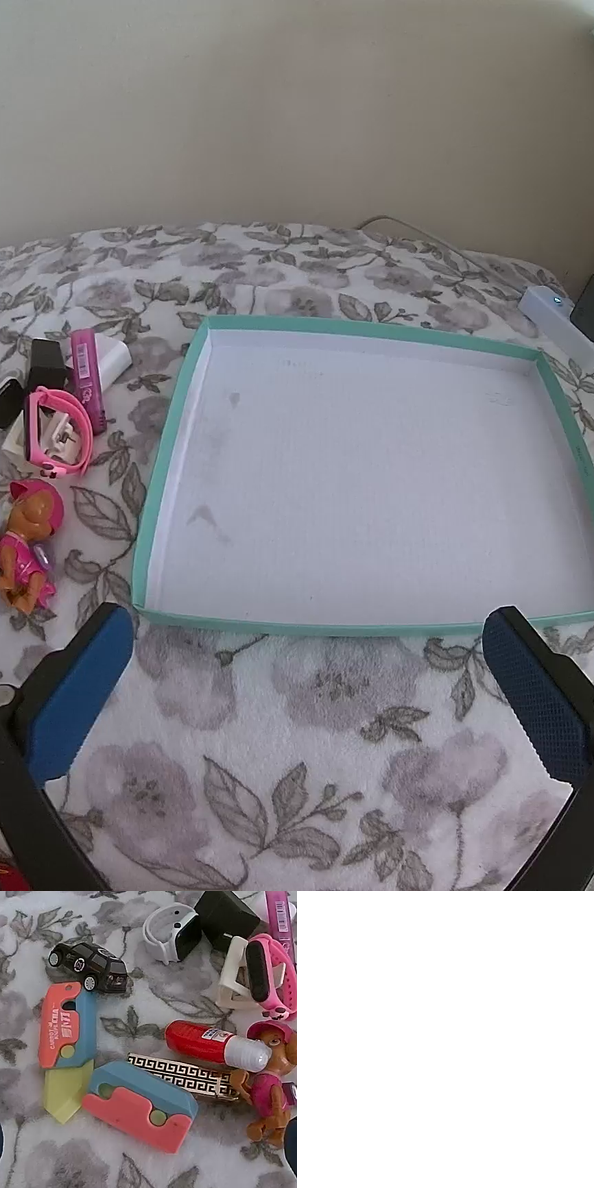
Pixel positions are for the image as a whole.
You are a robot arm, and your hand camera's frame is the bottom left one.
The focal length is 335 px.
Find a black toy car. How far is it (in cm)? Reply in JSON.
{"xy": [90, 966], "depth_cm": 25.6}
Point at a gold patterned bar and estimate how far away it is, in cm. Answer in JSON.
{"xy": [178, 1076], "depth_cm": 22.3}
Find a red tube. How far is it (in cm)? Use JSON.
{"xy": [208, 1042], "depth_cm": 21.1}
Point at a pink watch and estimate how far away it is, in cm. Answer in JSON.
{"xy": [271, 975], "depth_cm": 22.5}
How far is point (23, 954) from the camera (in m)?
0.31
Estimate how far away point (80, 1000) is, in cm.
25.4
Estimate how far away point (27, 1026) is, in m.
0.27
